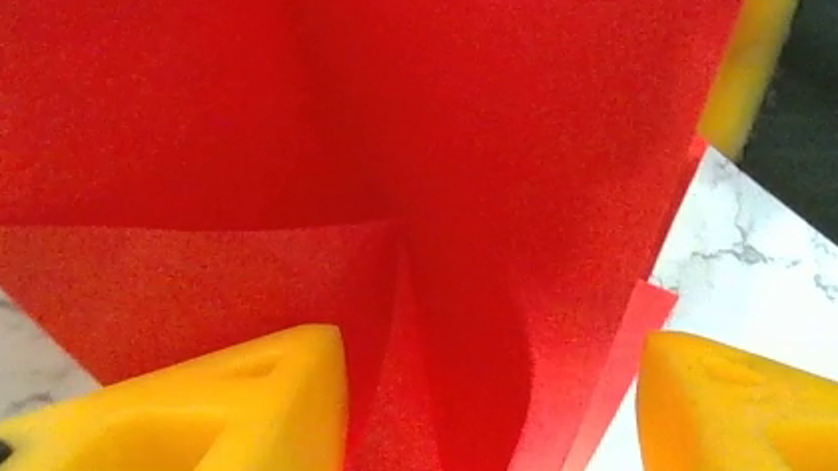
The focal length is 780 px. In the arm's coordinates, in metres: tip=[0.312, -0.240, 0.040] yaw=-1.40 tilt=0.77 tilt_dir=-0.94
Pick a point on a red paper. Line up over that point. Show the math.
Red paper: at (286, 88)
Going straight down, the gripper lands at: (401, 313)
Gap right in the picture ≈ -0.012 m
Gap up in the picture ≈ 0.032 m
Picture right, in the arm's axes = (cos(yaw), sin(yaw)) = (cos(-1.40), sin(-1.40)) = (0.170, -0.985)
Picture up, in the arm's axes = (-sin(yaw), cos(yaw)) = (0.985, 0.170)
Move = gap right × picture right + gap up × picture up = -0.012 × (0.170, -0.985) + 0.032 × (0.985, 0.170) = (0.029, 0.017) m
Target = tip + move = (0.312, -0.240) + (0.029, 0.017) = (0.341, -0.223) m
Distance to move = √(0.029² + 0.017²) = 0.034 m
Already lined up (within 0.02 m)? 0.034 ≥ 0.02, so no
